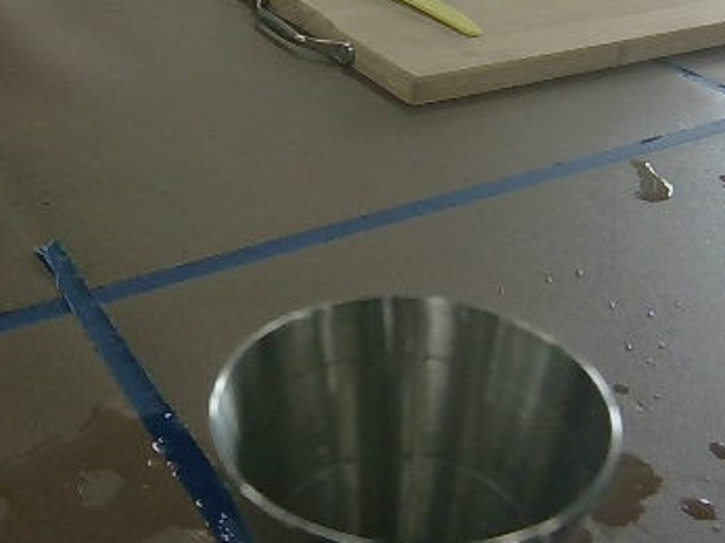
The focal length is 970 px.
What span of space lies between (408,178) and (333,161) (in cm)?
3.7

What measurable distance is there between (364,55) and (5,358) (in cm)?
28.9

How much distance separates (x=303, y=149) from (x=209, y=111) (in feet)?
0.198

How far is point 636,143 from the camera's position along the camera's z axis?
0.500 meters

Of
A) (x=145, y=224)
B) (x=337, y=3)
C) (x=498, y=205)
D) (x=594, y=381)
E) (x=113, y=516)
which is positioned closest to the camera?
(x=594, y=381)

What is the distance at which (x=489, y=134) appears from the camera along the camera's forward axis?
1.615ft

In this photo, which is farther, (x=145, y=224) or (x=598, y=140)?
(x=598, y=140)

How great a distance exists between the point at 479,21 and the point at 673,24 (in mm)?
129

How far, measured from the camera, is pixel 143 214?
401mm

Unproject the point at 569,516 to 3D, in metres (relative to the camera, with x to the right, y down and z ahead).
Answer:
(0.033, 0.039, 0.160)

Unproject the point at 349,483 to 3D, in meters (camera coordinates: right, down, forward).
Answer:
(-0.003, 0.041, 0.192)

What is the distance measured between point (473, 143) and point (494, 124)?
0.028 meters

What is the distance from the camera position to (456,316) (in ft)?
0.619

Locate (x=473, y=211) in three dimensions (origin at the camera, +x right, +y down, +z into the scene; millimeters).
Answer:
(48, -26, 427)

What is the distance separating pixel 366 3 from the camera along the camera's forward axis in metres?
0.595

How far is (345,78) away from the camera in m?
0.538

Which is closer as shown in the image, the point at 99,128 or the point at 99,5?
the point at 99,128

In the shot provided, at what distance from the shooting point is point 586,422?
175 mm

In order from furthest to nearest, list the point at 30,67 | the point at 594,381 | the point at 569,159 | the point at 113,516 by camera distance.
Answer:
the point at 30,67, the point at 569,159, the point at 113,516, the point at 594,381

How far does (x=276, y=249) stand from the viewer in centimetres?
38.8

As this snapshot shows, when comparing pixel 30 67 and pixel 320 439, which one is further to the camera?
pixel 30 67

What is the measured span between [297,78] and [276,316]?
0.218 m

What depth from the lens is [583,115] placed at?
1.713 ft
